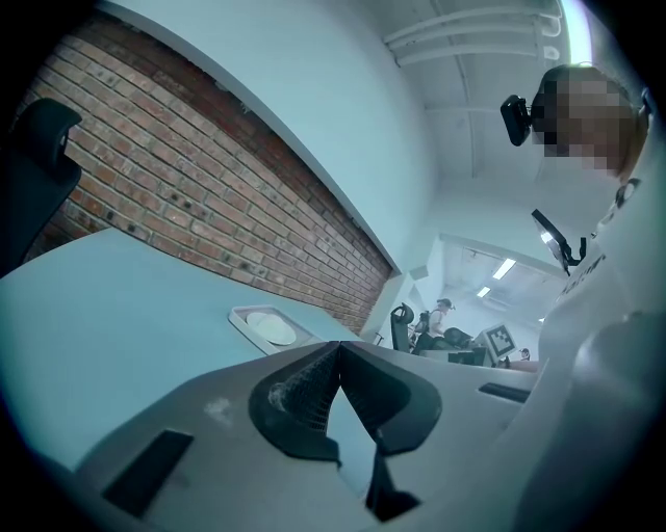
Q: Is it the surface at <464, 283> or the surface at <391, 190> that's closer to the camera?
A: The surface at <391, 190>
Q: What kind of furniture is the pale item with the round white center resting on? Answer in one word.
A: Table
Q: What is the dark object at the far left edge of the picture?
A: It looks like the back and headrest of a black office chair.
Q: Would you say the point at pixel <276, 329> or the surface at <296, 211> is farther from the camera?
A: The surface at <296, 211>
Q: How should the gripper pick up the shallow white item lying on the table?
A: Grip it gently by its rim.
Q: How much is the distance from the point at pixel <276, 329> to the surface at <468, 283>, in m?
A: 5.954m
